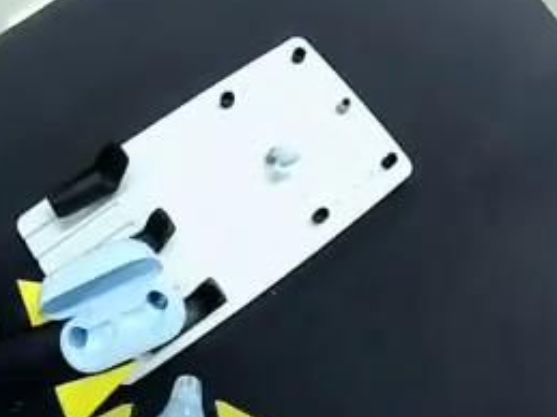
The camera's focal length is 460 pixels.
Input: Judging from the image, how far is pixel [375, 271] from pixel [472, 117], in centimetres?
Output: about 19.3 cm
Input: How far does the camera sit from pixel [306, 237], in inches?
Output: about 13.9 in
